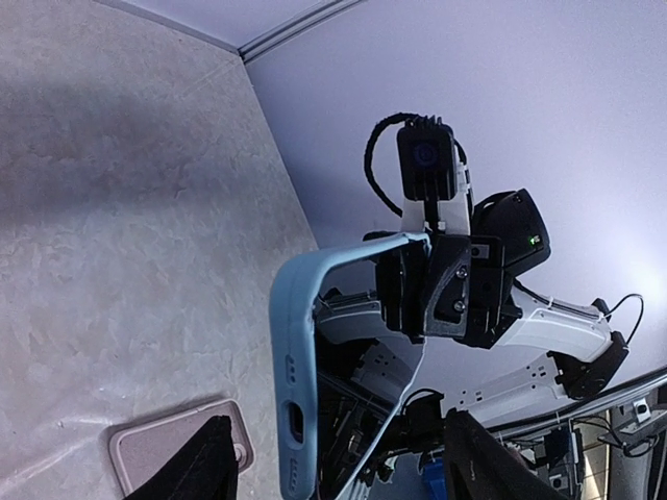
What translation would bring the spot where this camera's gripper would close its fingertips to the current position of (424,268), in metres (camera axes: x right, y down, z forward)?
(0.048, -0.041, 0.104)

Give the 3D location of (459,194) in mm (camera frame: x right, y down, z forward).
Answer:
(86, -39, 244)

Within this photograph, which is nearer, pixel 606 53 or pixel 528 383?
pixel 528 383

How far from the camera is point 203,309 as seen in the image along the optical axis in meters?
0.357

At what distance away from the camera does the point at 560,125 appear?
0.580 m

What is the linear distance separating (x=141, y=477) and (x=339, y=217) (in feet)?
1.988

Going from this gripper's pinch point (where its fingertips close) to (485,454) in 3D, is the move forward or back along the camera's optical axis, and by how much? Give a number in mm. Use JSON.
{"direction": "back", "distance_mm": 27}

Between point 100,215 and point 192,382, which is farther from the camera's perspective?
point 192,382

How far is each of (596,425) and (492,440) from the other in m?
0.918

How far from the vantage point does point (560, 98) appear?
567 mm

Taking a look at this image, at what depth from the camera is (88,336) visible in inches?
8.86

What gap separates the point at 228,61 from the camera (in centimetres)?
58.8

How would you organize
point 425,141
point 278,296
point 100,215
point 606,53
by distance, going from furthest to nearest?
point 606,53 → point 100,215 → point 425,141 → point 278,296

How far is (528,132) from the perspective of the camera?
1.976ft

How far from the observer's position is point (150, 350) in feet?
0.908

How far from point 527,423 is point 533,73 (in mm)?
770

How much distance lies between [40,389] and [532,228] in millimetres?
395

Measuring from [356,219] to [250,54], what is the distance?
424 millimetres

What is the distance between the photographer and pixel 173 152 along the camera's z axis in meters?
0.387

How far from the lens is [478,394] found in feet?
1.673

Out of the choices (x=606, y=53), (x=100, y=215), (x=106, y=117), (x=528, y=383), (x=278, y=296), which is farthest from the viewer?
(x=606, y=53)

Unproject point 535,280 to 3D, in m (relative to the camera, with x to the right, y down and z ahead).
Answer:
(0.401, 0.060, 0.661)

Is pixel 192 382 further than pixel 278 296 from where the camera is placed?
Yes

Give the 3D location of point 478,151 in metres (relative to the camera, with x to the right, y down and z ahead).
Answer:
(0.271, -0.186, 0.640)

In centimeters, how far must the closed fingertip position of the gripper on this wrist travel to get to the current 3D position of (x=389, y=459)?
63.8

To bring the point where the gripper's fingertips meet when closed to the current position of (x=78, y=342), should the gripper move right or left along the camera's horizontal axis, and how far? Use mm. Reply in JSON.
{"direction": "left", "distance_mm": 186}

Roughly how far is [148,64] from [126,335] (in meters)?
0.330
